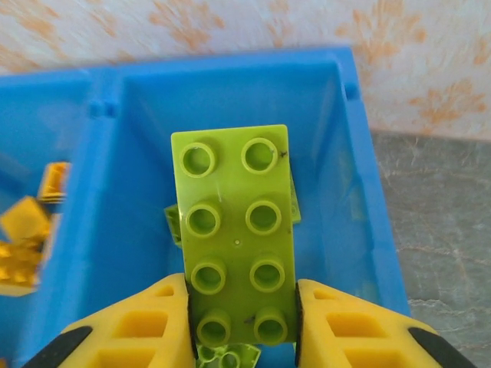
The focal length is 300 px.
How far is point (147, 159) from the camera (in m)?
0.22
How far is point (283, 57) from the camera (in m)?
0.18
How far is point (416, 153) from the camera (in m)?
0.27
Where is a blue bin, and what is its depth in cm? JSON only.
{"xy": [230, 77], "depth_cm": 18.9}
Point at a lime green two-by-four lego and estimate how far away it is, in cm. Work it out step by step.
Location: (234, 230)
Endpoints: (229, 129), (243, 342)
Size in pixels = √((243 - 229)² + (342 - 129)²) = 213 px
Actual size ≈ 6.1 cm
Distance = focal length · actual size / size in pixels = 300 · 6.1 / 213 = 8.6 cm
